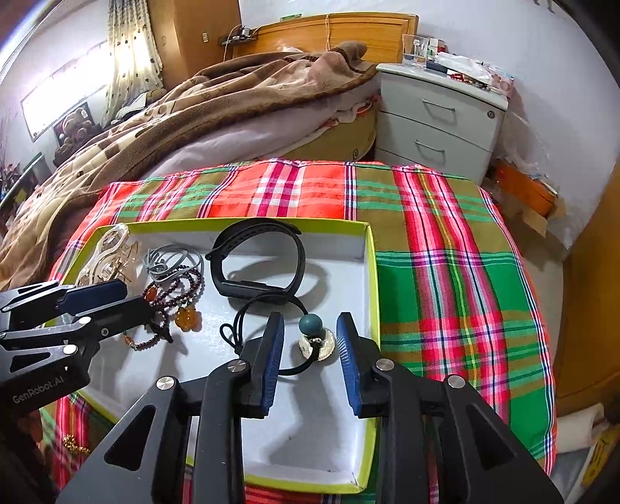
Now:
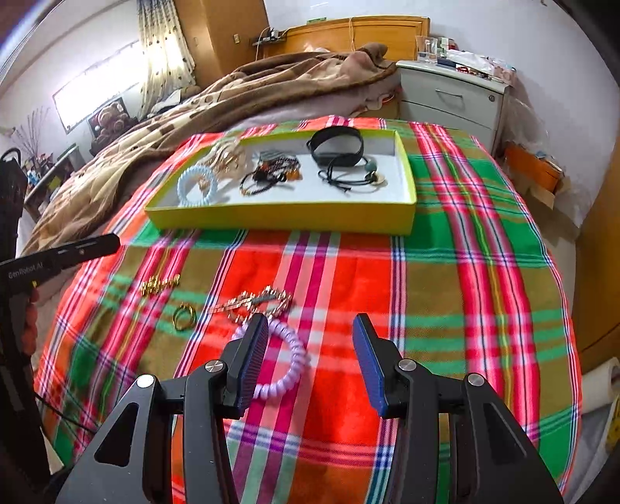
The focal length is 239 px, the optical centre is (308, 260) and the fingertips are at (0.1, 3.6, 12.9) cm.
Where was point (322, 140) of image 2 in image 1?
[240, 239]
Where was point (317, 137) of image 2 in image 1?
[231, 233]
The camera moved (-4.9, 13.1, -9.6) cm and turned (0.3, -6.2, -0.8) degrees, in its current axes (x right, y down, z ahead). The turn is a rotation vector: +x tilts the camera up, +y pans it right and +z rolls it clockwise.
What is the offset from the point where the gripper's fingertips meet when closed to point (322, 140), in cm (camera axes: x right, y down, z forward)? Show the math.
Match in image 1: (240, 239)
Lens distortion: too large to triangulate
Depth by eye ≈ 25.9 cm
Right of the camera ≈ 1.6 cm
Down from the camera ≈ -14.3 cm
From the fingertips = (right, down, depth) - fingertips = (1.6, -14.3, 25.9) - (0.1, 3.6, 12.9) = (1.5, -17.9, 13.0) cm
Between the fingers? no
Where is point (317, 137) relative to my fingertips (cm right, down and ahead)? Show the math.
Match in image 1: (231, 233)
Lens distortion: too large to triangulate
Depth by eye ≈ 25.3 cm
Right of the camera ≈ 1.0 cm
Down from the camera ≈ -14.4 cm
From the fingertips = (right, down, depth) - fingertips = (1.0, -14.4, 25.3) - (0.1, 3.6, 12.9) = (0.9, -18.0, 12.4) cm
Between the fingers? no
